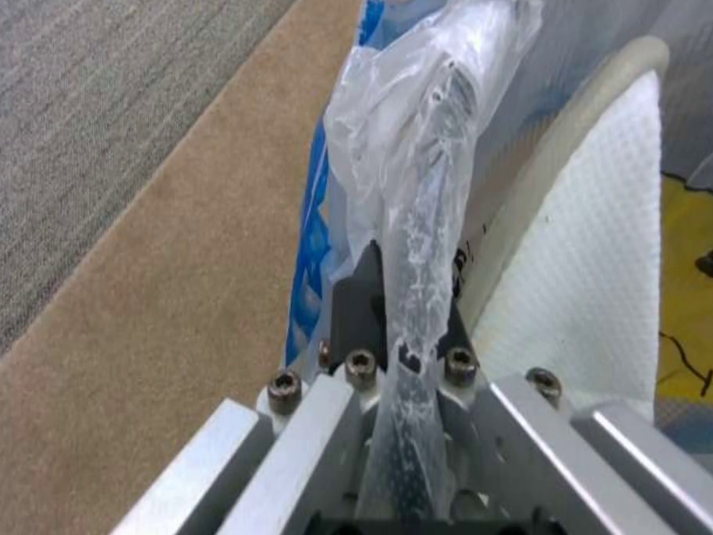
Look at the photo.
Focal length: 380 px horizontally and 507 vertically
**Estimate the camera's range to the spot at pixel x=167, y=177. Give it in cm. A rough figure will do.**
49 cm.

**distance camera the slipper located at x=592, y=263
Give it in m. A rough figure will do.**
0.14 m.

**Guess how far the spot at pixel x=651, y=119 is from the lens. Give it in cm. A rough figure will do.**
13 cm.

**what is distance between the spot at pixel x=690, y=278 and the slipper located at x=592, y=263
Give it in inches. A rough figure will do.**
3 in.

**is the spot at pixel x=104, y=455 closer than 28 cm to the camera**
No.

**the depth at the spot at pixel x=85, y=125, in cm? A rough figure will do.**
51 cm.

